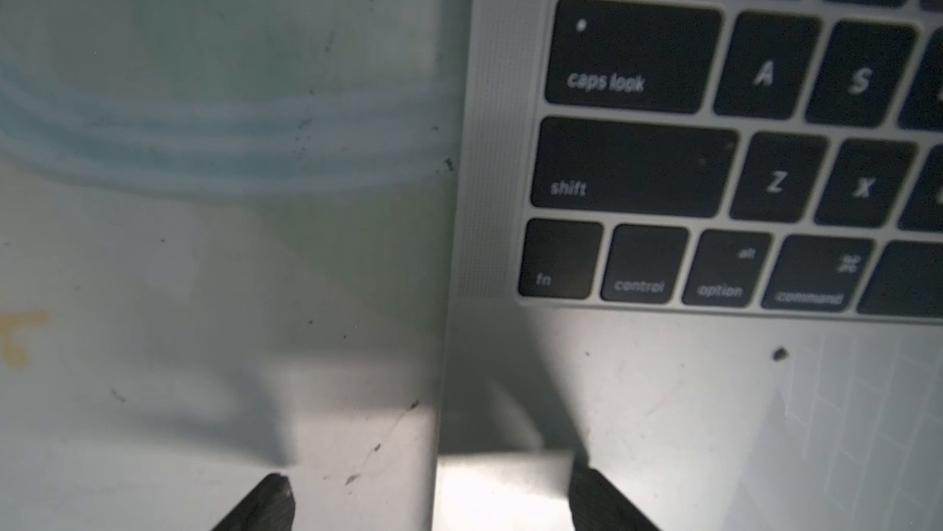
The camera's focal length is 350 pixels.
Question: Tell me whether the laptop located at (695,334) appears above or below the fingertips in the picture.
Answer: The laptop located at (695,334) appears above the fingertips in the picture.

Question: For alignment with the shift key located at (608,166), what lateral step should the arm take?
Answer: Approximately 0.035m right.

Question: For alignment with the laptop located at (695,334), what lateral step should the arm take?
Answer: Approximately 0.061m right.

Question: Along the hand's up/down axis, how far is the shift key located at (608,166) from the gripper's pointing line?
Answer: I'd say 0.075m up.

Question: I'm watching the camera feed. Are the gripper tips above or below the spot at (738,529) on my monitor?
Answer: The gripper tips appear above the spot at (738,529) in the shot.

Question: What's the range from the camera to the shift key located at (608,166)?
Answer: Close to 0.070m.

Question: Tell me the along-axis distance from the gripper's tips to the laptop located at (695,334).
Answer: 0.005m more.

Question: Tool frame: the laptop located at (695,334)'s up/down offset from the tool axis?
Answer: Estimate: 0.040m up.

